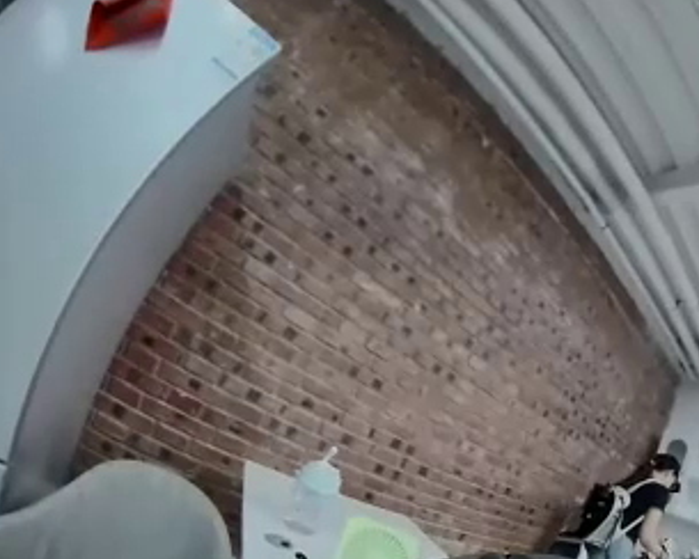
Measured from the camera, the surface at (503,81) is 1.44 m away.
The camera depth at the surface at (397,420) is 1.30 m.
Of the two, the surface at (186,431) and the surface at (454,367), the farther is the surface at (454,367).
Looking through the camera, the surface at (663,250) is about 1.42 m away.
Straight-line distance, the surface at (186,431) to the surface at (397,420): 0.75 m.
Along the camera's viewing axis, the surface at (619,117) is 1.49 m out.
The vector from the surface at (663,250) to the surface at (503,81) has a length of 1.23 m.
